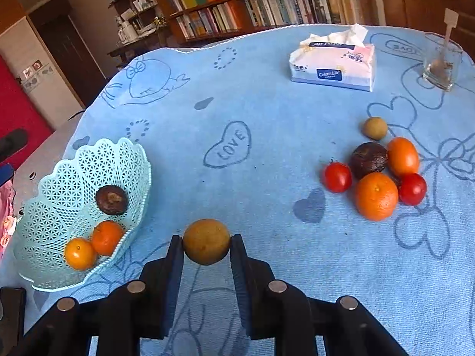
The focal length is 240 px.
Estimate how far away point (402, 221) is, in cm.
14.7
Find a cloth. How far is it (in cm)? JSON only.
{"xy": [239, 142], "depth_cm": 28.6}
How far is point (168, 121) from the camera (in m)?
0.38
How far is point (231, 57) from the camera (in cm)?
45.3
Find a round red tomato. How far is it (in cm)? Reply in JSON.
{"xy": [337, 176], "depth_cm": 18.3}
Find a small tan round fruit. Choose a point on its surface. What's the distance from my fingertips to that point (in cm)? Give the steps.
Where the fingertips would meet: at (208, 246), depth ~ 12.9 cm
Small tan round fruit: at (205, 237), depth ~ 11.5 cm
Forward = object depth - fingertip depth = 11.5 - 12.9 = -1.4 cm
Right of the fingertips ~ -0.2 cm
Down from the fingertips ~ -0.9 cm
Distance = sqrt(forward**2 + right**2 + down**2) = sqrt((-1.4)**2 + (-0.2)**2 + (-0.9)**2) = 1.7 cm
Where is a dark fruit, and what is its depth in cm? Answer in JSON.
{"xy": [369, 158], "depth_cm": 17.2}
